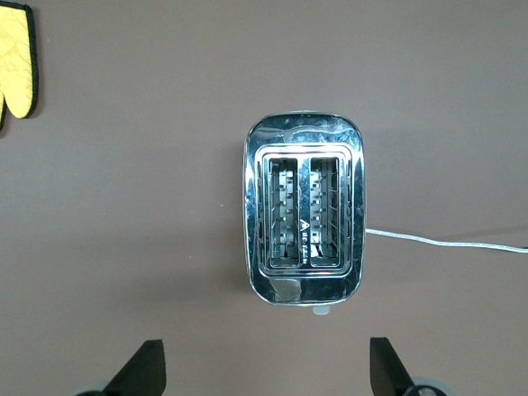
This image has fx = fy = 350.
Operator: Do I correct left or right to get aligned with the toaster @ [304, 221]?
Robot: right
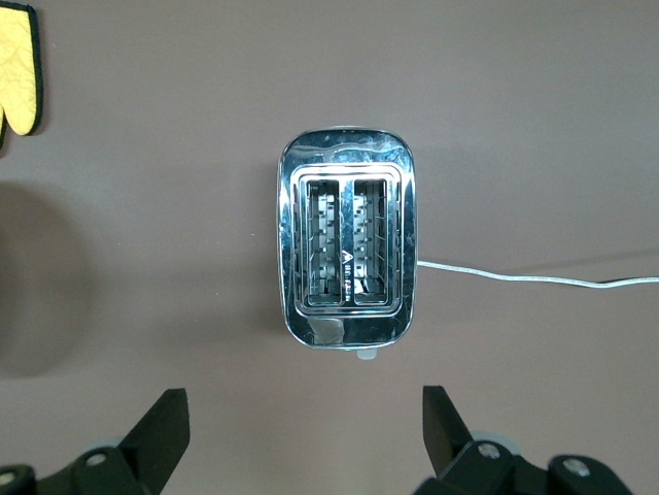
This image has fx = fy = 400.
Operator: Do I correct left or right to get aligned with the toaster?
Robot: right
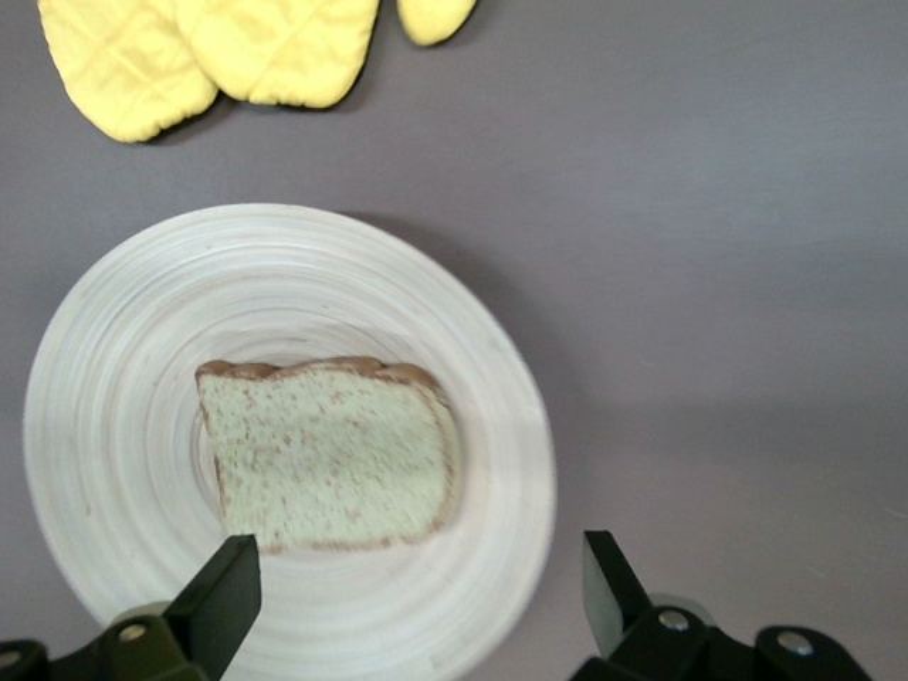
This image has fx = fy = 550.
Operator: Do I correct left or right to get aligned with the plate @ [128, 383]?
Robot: left
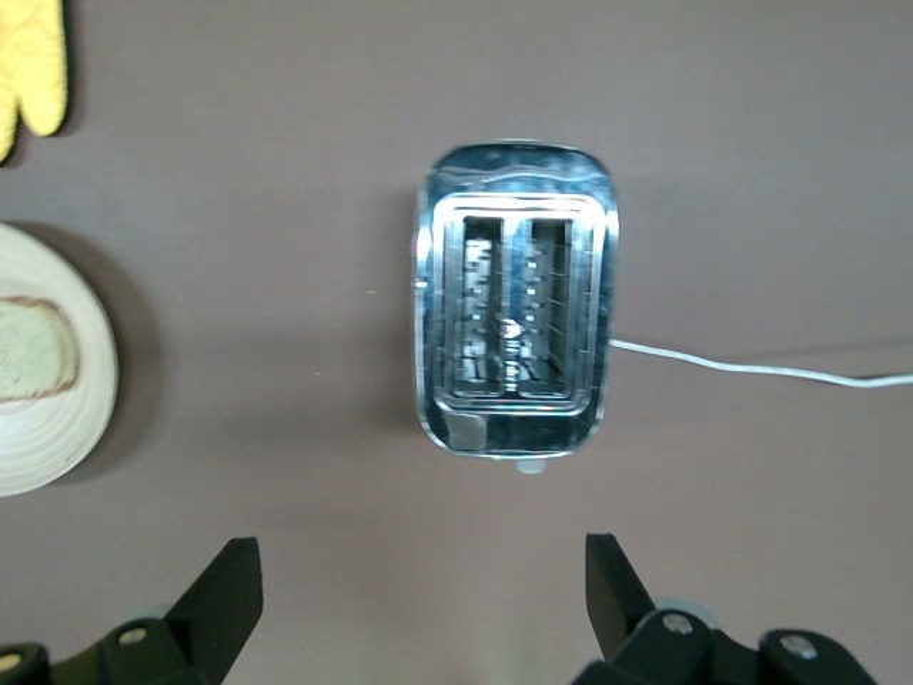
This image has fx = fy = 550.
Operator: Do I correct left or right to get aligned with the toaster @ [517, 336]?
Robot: right
